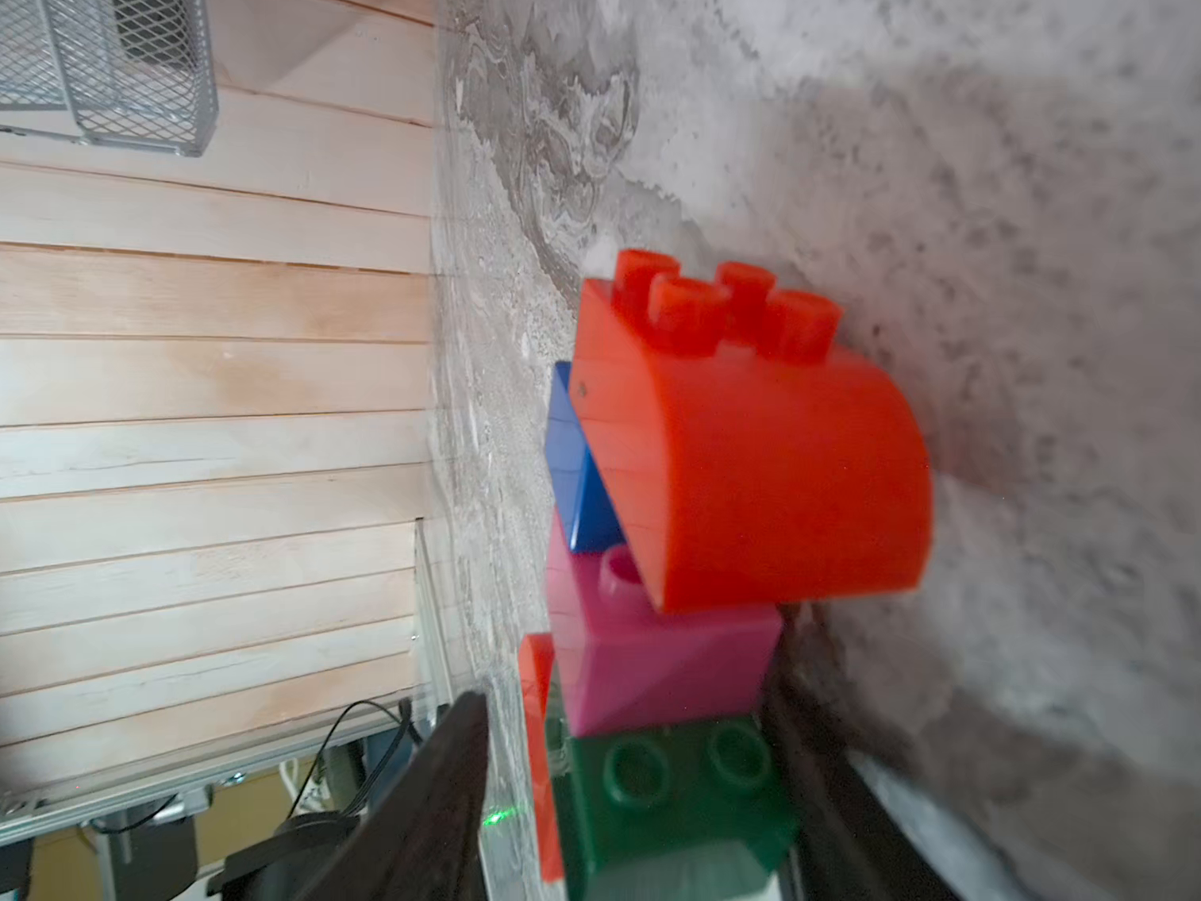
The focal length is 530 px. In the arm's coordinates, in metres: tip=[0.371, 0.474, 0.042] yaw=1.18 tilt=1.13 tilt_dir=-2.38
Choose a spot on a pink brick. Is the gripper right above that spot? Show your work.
Pink brick: pixel (666, 672)
Spot straight below the gripper: (738, 687)
Error right in the image ≈ 0.018 m (measured parallel to the ground, though from here the point appears left of the landing spot)
Error up in the image ≈ 0.019 m
Image right, in the arm's axes = (cos(yaw), sin(yaw)) = (cos(1.18), sin(1.18)) = (0.381, 0.925)
Image up, in the arm's axes = (-sin(yaw), cos(yaw)) = (-0.925, 0.381)
Move = error right · image right + error up · image up = 0.018 · (0.381, 0.925) + 0.019 · (-0.925, 0.381) = (-0.011, 0.024) m
Target = tip + move = (0.371, 0.474) + (-0.011, 0.024) = (0.360, 0.498) m
Distance to move = √((-0.011)² + 0.024²) = 0.026 m
Lined up (within 0.02 m)? 0.026 ≥ 0.02, so no
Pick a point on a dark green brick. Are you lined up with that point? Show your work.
Dark green brick: pixel (672, 798)
Spot straight below the gripper: (738, 687)
Error right in the image ≈ 0.021 m (measured parallel to the ground, though from here the point appears left of the landing spot)
Error up in the image ≈ 0.003 m
Image right, in the arm's axes = (cos(yaw), sin(yaw)) = (cos(1.18), sin(1.18)) = (0.381, 0.925)
Image up, in the arm's axes = (-sin(yaw), cos(yaw)) = (-0.925, 0.381)
Move = error right · image right + error up · image up = 0.021 · (0.381, 0.925) + 0.003 · (-0.925, 0.381) = (0.005, 0.021) m
Target = tip + move = (0.371, 0.474) + (0.005, 0.021) = (0.376, 0.495) m
Distance to move = √(0.005² + 0.021²) = 0.022 m
Lined up (within 0.02 m)? 0.022 ≥ 0.02, so no
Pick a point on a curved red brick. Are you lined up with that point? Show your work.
Curved red brick: pixel (757, 478)
Spot straight below the gripper: (738, 687)
Error right in the image ≈ 0.033 m
Error up in the image ≈ 0.047 m
Image right, in the arm's axes = (cos(yaw), sin(yaw)) = (cos(1.18), sin(1.18)) = (0.381, 0.925)
Image up, in the arm's axes = (-sin(yaw), cos(yaw)) = (-0.925, 0.381)
Move = error right · image right + error up · image up = 0.033 · (0.381, 0.925) + 0.047 · (-0.925, 0.381) = (-0.031, 0.048) m
Target = tip + move = (0.371, 0.474) + (-0.031, 0.048) = (0.340, 0.522) m
Distance to move = √((-0.031)² + 0.048²) = 0.057 m
Lined up (within 0.02 m)? 0.057 ≥ 0.02, so no
